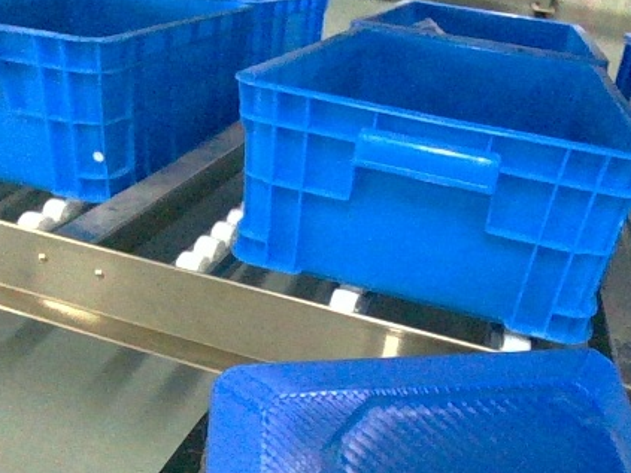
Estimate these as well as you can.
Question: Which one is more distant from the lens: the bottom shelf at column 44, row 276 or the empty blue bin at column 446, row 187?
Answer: the bottom shelf

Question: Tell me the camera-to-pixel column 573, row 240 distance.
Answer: 17 in

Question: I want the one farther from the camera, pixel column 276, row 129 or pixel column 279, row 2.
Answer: pixel column 279, row 2

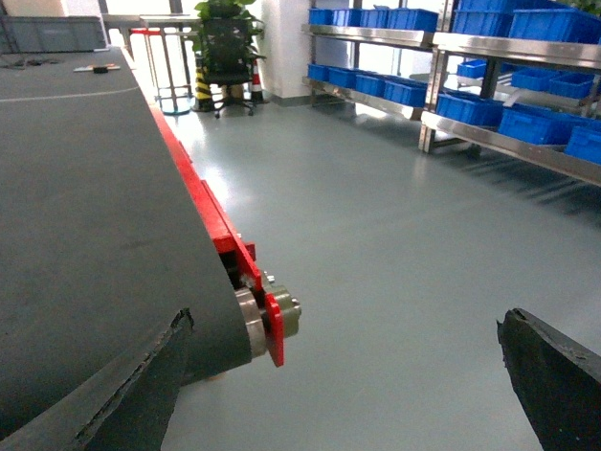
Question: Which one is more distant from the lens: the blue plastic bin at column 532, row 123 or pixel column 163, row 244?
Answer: the blue plastic bin at column 532, row 123

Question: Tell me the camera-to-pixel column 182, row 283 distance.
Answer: 18 in

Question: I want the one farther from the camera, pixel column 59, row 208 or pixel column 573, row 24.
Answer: pixel column 573, row 24

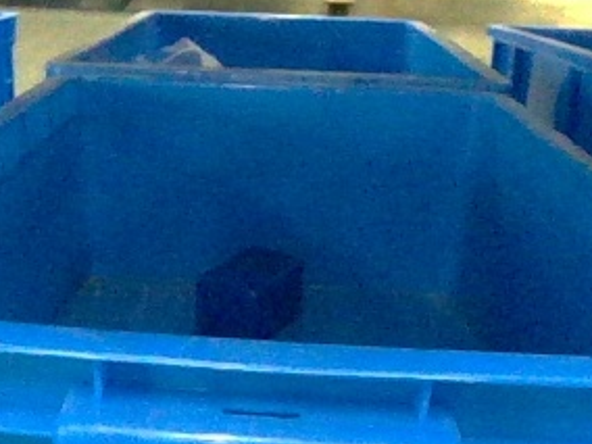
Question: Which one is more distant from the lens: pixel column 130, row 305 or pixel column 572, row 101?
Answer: pixel column 572, row 101

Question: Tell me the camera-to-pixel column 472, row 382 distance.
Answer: 8 in

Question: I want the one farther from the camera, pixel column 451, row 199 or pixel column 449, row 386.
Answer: pixel column 451, row 199

